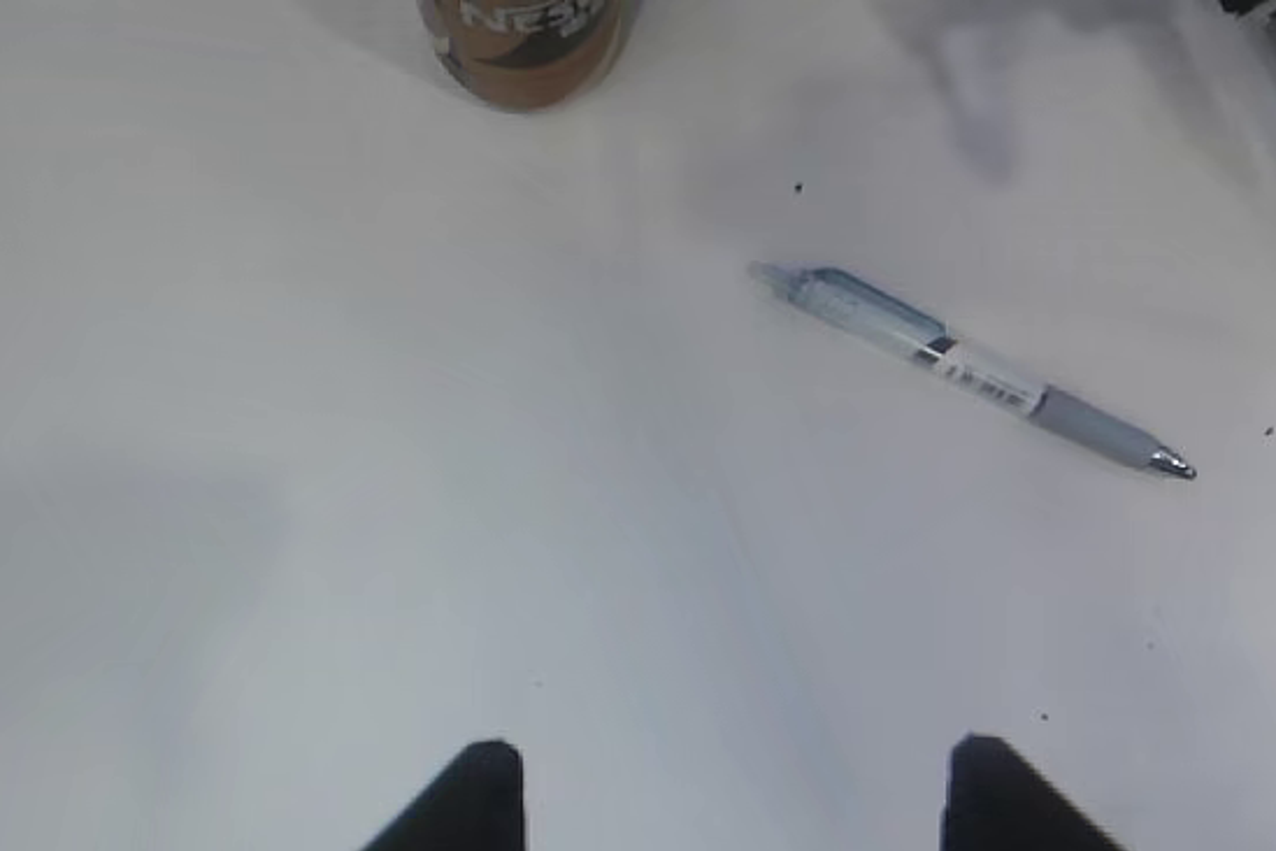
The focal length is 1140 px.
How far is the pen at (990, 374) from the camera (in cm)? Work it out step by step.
Real span ~ 14.8 cm
Edge pixels: (771, 265), (1193, 476)
Span in the image = sqrt((1193 - 771)**2 + (476 - 265)**2) = 472 px
Depth = focal length * real span / span in the image = 1140 * 14.8 / 472 = 35.7 cm
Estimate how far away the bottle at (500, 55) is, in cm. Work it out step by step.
Real span ~ 4.9 cm
Edge pixels: (440, 55), (612, 55)
Span in the image = 612 - 440 = 172 px
Depth = focal length * real span / span in the image = 1140 * 4.9 / 172 = 32.5 cm
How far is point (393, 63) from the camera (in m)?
0.35
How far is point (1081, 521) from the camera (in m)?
0.36
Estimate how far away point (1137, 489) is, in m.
0.36
